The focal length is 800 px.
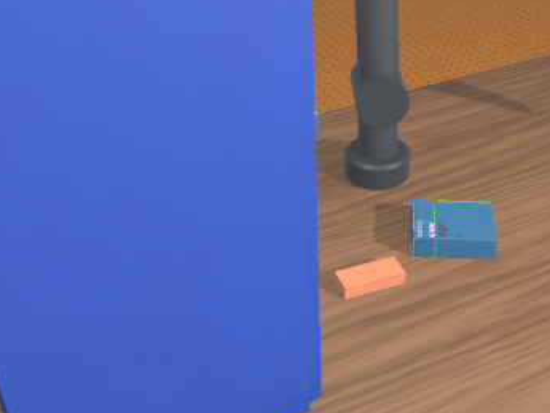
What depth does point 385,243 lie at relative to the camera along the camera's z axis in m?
0.871

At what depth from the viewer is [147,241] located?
0.525m

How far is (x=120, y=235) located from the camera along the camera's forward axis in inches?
20.19

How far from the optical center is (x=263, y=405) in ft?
2.169

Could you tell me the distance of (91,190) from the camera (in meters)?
0.487

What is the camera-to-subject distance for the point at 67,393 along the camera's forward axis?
562mm

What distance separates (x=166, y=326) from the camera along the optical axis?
0.570 metres

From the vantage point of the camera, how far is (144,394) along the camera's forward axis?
0.595 metres

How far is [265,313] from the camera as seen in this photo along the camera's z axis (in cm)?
60.6
